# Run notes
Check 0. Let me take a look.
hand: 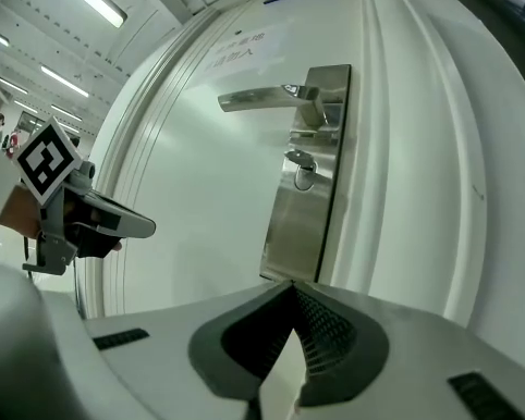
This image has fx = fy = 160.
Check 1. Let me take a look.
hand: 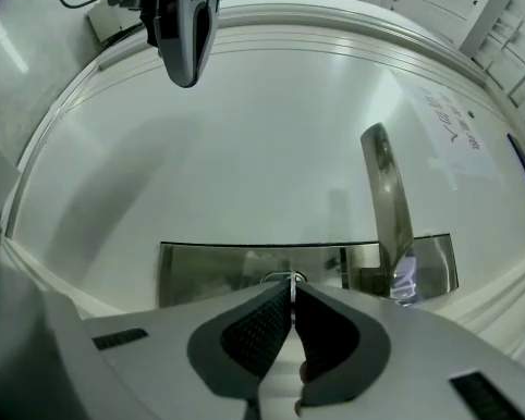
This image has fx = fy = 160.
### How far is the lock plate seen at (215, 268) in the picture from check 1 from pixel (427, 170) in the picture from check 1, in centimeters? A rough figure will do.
30 centimetres.

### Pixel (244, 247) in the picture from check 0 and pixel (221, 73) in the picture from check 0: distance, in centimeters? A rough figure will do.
43 centimetres.

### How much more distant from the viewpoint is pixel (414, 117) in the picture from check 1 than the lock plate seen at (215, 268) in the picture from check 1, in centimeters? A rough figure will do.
4 centimetres.

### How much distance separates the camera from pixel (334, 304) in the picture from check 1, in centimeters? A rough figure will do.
7 centimetres.

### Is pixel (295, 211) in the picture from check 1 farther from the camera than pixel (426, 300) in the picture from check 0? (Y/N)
Y.

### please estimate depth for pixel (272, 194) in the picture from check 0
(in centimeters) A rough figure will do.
21 centimetres.

